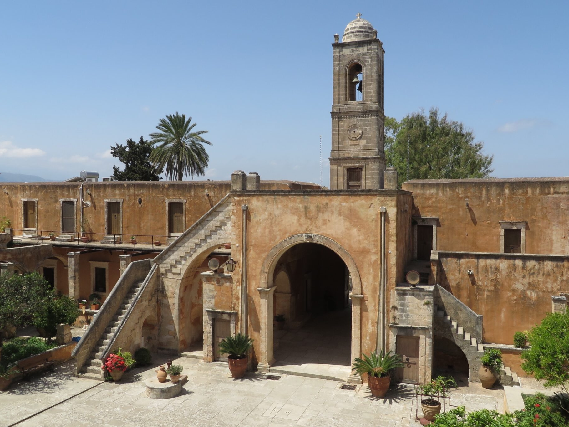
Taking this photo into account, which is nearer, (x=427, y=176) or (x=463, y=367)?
(x=463, y=367)

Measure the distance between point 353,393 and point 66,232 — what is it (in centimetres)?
2110

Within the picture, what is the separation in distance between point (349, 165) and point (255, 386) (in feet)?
40.6

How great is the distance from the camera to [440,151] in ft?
125

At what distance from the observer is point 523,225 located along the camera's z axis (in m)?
20.4

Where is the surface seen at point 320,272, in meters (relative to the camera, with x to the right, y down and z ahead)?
(2.12, 3.53, 26.62)

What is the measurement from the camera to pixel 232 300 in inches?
722

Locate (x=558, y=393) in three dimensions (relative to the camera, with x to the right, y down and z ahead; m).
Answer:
(7.98, 5.24, 13.06)

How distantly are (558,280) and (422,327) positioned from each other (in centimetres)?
637

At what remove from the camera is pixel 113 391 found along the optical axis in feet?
52.8

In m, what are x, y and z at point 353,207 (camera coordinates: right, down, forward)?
(2.57, -0.24, 16.65)

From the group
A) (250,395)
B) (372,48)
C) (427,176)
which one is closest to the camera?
(250,395)

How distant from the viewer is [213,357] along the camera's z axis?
1900 centimetres

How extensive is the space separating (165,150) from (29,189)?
37.3 ft

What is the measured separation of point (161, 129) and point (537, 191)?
93.9ft

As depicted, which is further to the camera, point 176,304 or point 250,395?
point 176,304

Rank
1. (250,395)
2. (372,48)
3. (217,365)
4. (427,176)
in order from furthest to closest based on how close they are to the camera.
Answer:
1. (427,176)
2. (372,48)
3. (217,365)
4. (250,395)

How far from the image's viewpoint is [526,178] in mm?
21114

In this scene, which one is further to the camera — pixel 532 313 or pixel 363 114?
pixel 363 114

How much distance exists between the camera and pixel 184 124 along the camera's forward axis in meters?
37.8

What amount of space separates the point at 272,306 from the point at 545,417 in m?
10.2

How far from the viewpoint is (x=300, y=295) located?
2407 cm

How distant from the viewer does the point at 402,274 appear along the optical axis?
1772 cm
